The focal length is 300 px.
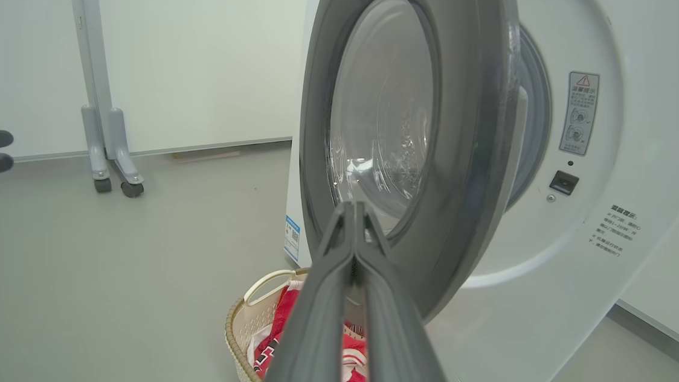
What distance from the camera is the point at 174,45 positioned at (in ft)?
3.192

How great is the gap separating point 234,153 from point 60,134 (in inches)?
26.82

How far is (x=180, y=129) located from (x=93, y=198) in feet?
1.228

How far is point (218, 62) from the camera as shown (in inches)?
42.78

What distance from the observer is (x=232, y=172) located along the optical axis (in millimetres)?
1316

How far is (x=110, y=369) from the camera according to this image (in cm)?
48.9

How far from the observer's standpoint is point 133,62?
91.6cm

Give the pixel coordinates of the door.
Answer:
(475,147)

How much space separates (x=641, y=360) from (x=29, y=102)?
1742mm

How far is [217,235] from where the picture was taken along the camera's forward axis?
35.92 inches

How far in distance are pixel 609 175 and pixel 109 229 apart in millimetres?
1105

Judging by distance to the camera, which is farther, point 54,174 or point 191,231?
point 54,174

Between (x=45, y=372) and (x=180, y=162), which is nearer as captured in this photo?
(x=45, y=372)

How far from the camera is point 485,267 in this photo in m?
0.373

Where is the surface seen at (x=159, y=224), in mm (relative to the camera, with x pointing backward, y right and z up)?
(-917, -569, -105)

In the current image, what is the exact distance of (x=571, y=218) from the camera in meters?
0.297

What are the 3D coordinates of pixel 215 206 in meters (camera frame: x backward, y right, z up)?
(-1.070, -0.454, -0.058)

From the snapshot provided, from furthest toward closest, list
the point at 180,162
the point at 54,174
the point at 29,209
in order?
the point at 180,162
the point at 54,174
the point at 29,209
